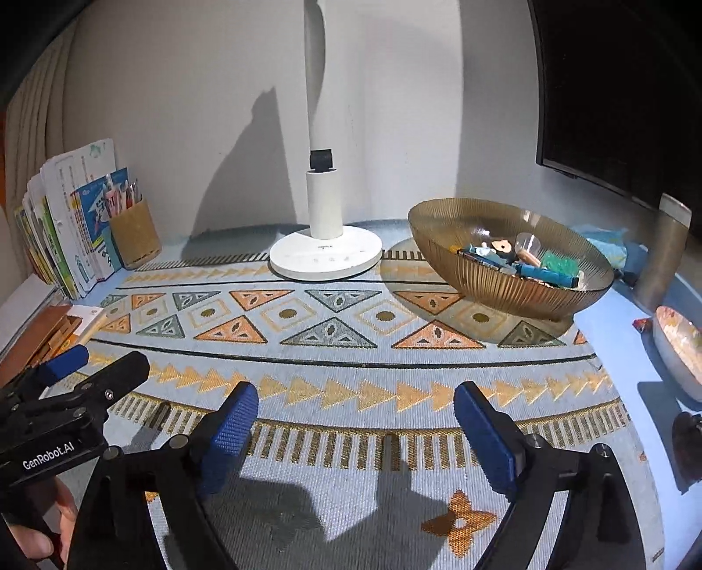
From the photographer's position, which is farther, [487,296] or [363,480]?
[487,296]

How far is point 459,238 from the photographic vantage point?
0.37 m

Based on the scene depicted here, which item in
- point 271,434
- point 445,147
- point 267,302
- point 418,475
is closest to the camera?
point 418,475

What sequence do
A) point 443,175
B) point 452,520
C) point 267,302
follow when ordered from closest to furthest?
point 452,520, point 267,302, point 443,175

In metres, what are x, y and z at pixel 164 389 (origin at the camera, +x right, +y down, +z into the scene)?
(-0.169, 0.070, 0.191)

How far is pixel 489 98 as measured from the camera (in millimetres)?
287

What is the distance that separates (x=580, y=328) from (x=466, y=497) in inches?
9.49

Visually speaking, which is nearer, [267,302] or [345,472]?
[345,472]

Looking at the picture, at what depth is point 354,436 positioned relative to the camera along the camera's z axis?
16.5 centimetres

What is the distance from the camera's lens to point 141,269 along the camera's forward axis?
1.302ft

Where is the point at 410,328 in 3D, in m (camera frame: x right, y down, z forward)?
(0.053, 0.016, 0.250)

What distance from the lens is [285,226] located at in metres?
0.46

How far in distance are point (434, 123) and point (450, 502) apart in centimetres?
45.8

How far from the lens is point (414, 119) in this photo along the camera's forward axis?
0.33 metres

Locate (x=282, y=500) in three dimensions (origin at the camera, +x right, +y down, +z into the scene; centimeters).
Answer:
(-4.3, 11.3, 12.8)

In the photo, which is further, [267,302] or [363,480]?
[267,302]

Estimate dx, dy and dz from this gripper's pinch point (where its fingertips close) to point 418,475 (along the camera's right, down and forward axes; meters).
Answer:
(0.038, 0.064, 0.010)

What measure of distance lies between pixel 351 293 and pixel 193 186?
1.297 feet

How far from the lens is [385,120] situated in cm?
33.8

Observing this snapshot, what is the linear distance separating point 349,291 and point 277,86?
1.167 ft

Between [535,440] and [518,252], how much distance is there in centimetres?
31.8

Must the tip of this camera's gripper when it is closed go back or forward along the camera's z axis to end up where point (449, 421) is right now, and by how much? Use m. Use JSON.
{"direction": "forward", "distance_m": 0.041}

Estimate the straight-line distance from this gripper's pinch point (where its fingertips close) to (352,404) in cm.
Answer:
6.4

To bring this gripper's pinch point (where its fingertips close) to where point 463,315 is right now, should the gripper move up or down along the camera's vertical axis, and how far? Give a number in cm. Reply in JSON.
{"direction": "up", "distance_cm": 3.2}

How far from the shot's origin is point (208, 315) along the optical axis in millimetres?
276

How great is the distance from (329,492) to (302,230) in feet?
1.23

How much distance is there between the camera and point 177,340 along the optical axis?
242mm
